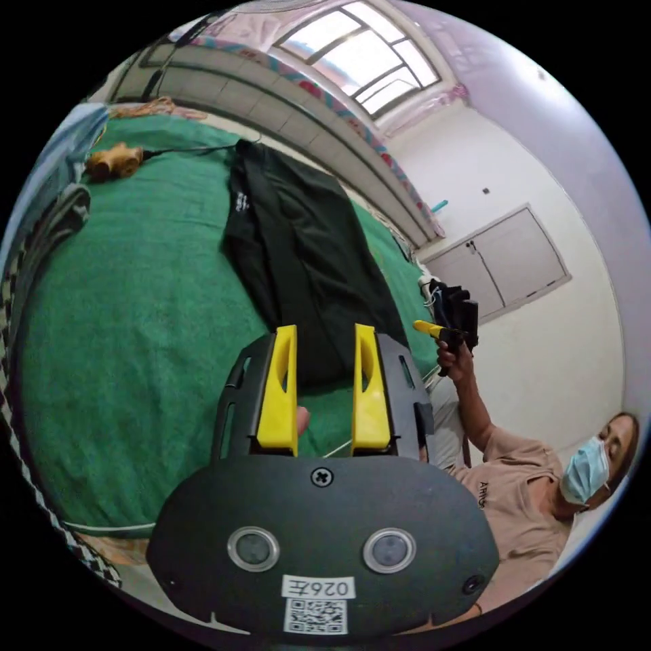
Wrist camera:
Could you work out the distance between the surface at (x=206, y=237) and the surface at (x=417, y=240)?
2.956 m
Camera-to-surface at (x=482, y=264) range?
2.068 m
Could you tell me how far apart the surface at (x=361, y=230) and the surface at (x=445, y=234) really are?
2.760 m
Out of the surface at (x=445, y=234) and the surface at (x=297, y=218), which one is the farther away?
the surface at (x=445, y=234)
